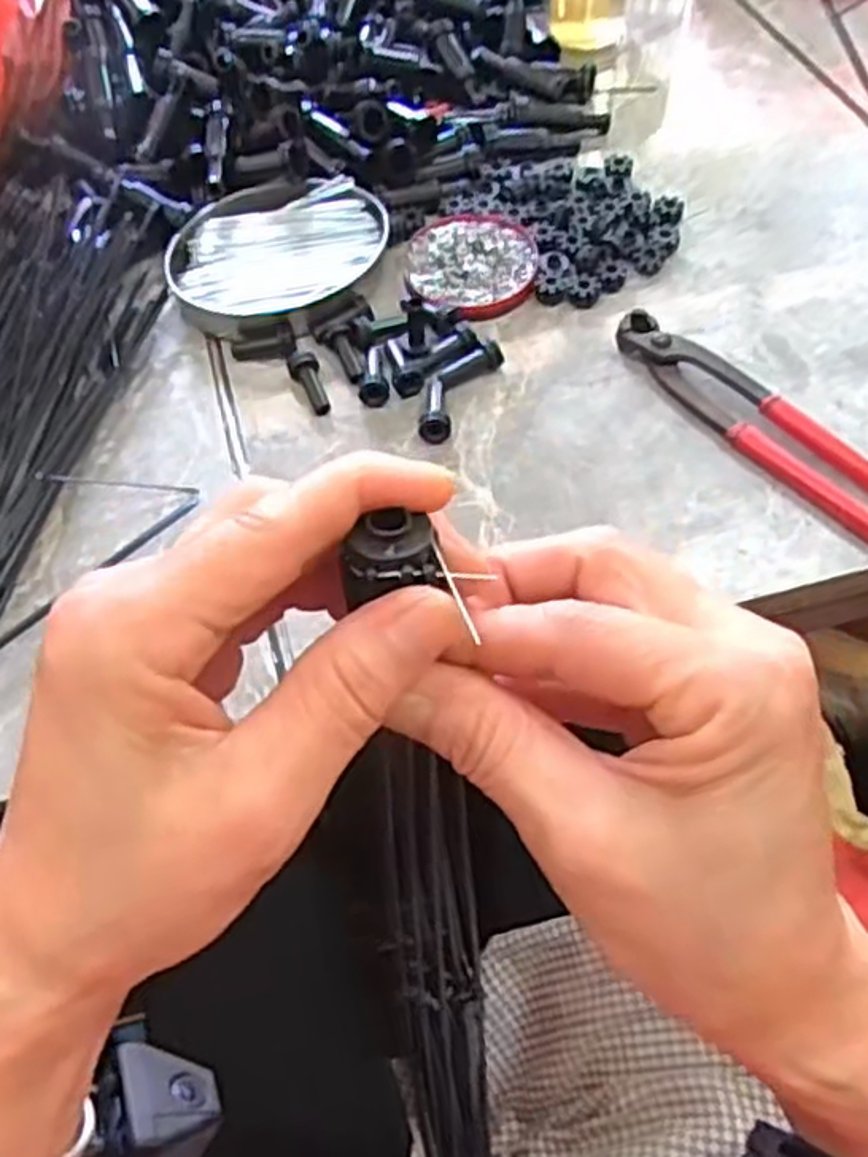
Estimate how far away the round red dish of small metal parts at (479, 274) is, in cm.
61.2
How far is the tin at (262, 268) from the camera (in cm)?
61.5
